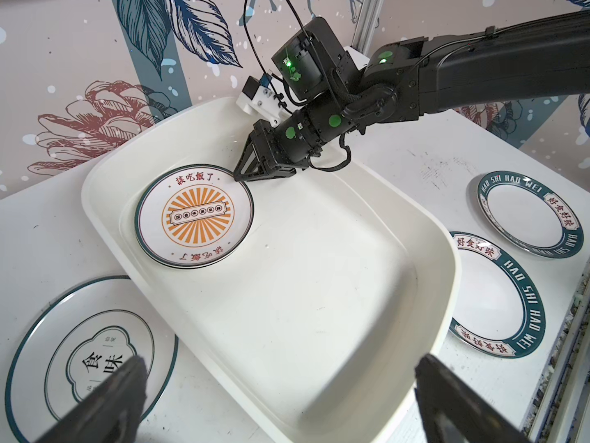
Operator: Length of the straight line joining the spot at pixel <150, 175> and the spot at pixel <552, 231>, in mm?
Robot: 718
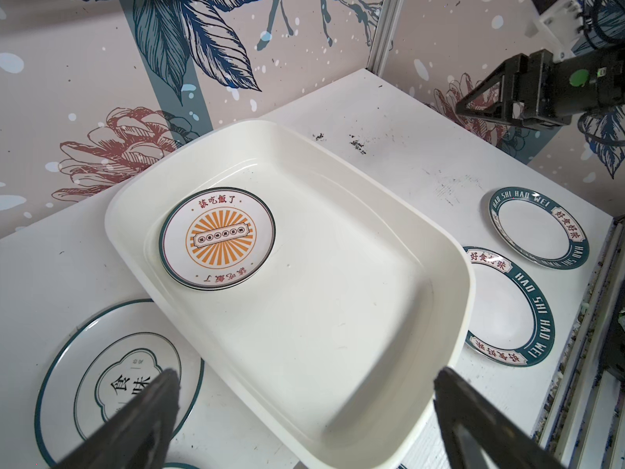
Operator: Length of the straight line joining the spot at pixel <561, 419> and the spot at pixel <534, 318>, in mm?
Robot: 123
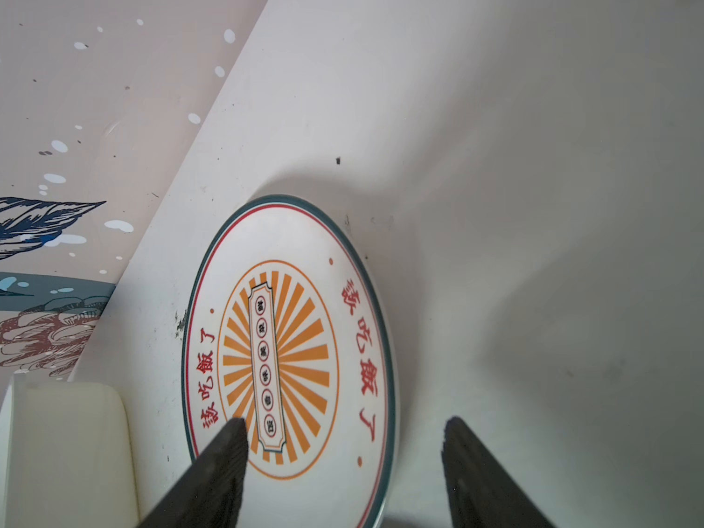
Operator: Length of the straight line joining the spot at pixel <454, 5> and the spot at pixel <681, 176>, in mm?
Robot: 103
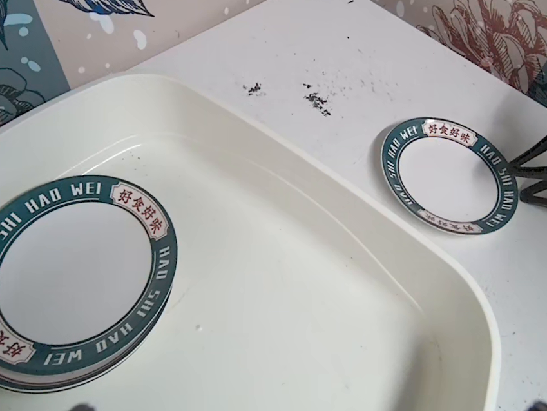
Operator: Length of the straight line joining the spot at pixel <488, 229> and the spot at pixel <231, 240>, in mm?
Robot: 301
